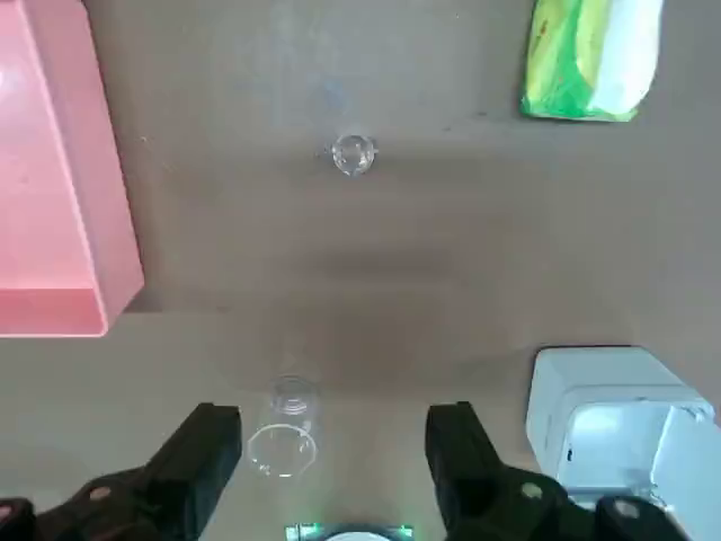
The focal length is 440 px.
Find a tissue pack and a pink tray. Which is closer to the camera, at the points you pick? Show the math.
Tissue pack: at (590, 55), depth ≈ 36.4 cm
Pink tray: at (51, 170), depth ≈ 47.1 cm
Compare the depths: 36.4 < 47.1
Answer: tissue pack
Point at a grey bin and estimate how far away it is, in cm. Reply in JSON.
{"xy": [607, 418], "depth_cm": 52.7}
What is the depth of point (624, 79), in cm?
36.3
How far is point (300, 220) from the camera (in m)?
0.492
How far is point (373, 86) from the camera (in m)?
0.439
